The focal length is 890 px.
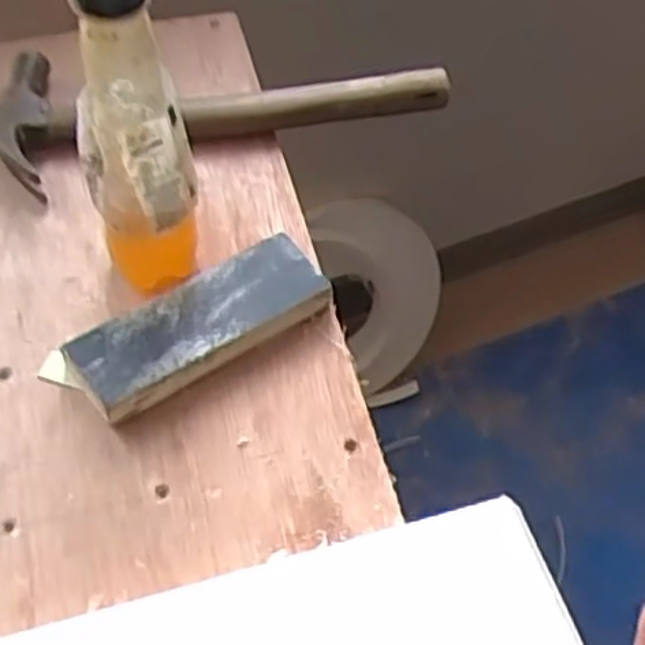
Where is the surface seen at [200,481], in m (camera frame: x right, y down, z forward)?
(-0.060, 0.079, 0.440)

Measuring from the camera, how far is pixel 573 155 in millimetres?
1508

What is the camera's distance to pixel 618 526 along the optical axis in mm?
1294

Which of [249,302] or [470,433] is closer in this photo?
[249,302]

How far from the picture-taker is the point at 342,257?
4.087ft

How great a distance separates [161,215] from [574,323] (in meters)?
1.227

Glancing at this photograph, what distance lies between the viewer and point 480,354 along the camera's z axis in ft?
4.870

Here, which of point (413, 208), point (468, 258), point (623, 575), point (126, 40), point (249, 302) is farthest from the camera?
point (468, 258)

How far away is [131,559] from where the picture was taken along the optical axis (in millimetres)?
415

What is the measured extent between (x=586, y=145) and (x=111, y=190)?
48.87 inches

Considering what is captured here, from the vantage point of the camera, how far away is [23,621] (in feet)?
1.303

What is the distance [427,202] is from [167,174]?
3.213 ft

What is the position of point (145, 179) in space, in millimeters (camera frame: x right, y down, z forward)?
(-85, -69, 431)

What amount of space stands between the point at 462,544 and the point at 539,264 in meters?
1.295

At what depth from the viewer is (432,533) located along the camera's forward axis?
1.358 ft

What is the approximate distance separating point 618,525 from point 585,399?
216 mm

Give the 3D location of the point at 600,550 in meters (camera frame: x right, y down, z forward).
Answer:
(0.396, 0.324, 1.265)

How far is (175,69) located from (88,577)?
0.370m

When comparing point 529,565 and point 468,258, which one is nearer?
point 529,565

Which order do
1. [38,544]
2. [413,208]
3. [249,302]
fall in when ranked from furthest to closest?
[413,208], [249,302], [38,544]

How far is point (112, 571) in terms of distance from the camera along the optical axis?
1.354 ft

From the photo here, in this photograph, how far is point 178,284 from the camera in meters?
0.494

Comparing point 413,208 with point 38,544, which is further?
point 413,208
